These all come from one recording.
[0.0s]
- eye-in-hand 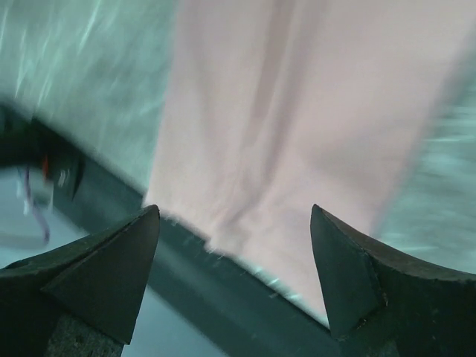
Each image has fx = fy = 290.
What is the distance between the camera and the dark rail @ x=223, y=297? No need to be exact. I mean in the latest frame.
32 cm
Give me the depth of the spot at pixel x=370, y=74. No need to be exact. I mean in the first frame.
20 cm
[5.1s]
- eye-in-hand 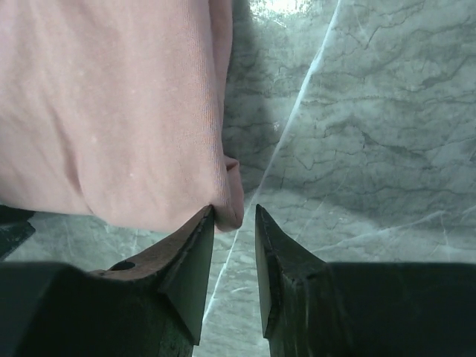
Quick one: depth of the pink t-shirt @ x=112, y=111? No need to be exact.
16 cm
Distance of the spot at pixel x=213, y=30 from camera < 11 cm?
nope
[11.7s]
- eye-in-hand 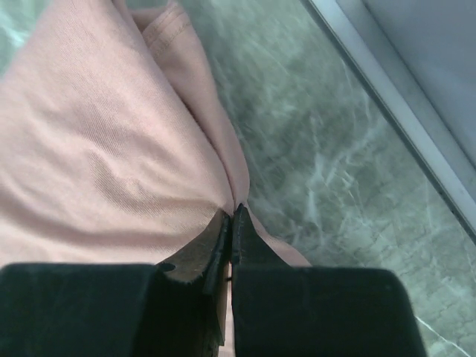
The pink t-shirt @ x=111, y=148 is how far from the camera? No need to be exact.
15 cm
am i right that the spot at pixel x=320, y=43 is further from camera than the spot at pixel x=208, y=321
yep
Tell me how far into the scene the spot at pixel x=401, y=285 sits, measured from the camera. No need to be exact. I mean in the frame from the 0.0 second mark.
6 cm
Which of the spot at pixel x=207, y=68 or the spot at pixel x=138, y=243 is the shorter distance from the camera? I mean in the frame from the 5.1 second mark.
the spot at pixel x=207, y=68
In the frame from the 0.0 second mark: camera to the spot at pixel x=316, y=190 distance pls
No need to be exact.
24 cm
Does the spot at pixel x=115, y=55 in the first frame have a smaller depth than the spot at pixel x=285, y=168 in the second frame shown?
nope
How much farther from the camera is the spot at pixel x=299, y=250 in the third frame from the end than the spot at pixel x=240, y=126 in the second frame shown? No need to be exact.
10 cm
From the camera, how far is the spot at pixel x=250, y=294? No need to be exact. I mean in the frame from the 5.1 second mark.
21 cm
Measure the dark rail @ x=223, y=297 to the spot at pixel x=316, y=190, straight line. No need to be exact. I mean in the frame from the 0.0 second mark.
17 cm
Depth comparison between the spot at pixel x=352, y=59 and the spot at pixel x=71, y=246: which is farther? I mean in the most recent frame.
the spot at pixel x=71, y=246
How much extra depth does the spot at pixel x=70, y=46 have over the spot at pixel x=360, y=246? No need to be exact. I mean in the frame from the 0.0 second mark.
25 cm
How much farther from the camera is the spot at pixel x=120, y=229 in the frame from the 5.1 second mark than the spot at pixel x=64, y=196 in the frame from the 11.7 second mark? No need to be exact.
8 cm
